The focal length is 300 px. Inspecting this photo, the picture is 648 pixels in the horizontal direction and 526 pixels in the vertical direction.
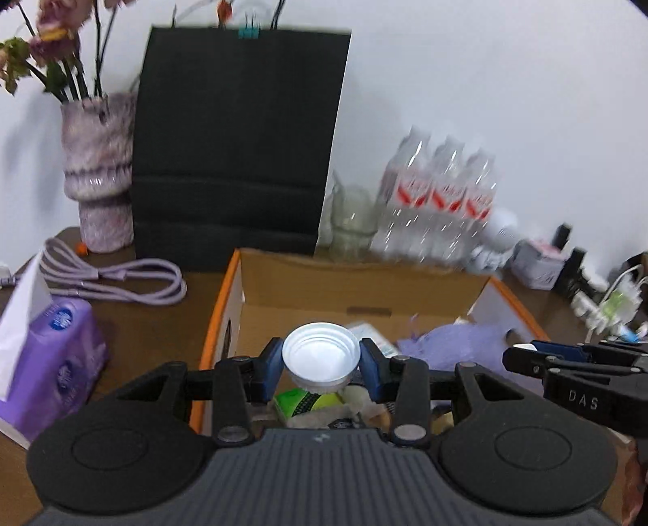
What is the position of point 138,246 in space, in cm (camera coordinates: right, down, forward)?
(-25.2, -3.4, 36.1)

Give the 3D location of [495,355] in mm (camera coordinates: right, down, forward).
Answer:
(195, 96, 293)

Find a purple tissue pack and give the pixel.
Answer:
[53,360]

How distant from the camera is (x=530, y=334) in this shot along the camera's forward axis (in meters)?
0.280

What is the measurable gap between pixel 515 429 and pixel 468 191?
1.531 feet

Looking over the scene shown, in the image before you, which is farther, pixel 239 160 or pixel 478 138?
pixel 478 138

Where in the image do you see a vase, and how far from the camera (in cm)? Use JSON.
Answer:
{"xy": [99, 170], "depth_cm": 31.3}

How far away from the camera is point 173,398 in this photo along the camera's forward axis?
0.071m

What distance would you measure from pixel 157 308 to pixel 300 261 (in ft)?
0.585

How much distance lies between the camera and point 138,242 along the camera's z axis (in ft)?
1.177

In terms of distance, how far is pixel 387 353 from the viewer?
257 millimetres

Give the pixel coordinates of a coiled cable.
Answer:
(118, 279)

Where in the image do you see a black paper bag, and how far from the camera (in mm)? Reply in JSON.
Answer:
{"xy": [239, 142], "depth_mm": 324}

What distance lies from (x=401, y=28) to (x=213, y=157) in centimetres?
34.1

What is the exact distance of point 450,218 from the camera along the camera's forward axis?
459 mm

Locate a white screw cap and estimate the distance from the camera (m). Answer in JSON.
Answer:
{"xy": [320, 354], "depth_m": 0.136}

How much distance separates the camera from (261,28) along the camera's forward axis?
0.266 metres

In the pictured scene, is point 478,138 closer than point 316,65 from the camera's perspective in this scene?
No

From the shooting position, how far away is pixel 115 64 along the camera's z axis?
1.038 ft

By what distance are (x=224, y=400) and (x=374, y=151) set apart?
452 millimetres

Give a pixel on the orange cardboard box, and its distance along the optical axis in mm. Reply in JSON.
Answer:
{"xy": [221, 320], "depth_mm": 228}

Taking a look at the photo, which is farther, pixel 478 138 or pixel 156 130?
pixel 478 138

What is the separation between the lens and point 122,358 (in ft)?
0.800
